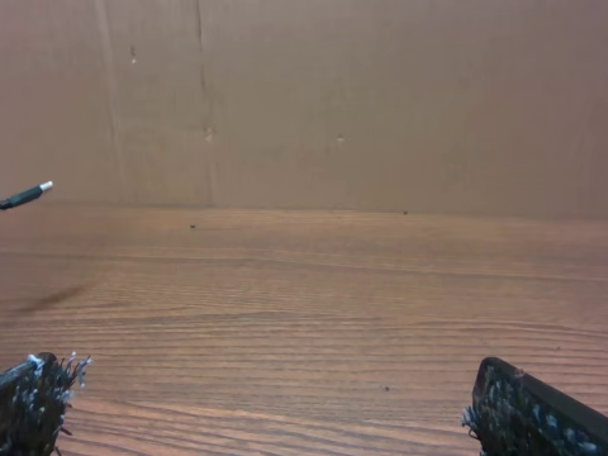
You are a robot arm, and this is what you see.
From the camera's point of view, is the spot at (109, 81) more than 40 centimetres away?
yep

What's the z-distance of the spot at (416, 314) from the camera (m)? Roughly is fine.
0.41 metres

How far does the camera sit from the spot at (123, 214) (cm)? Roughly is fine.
61 centimetres

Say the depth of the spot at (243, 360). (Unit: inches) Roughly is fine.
14 inches

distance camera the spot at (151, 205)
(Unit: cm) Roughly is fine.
65 centimetres

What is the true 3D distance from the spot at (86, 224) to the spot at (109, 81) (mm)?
210 millimetres

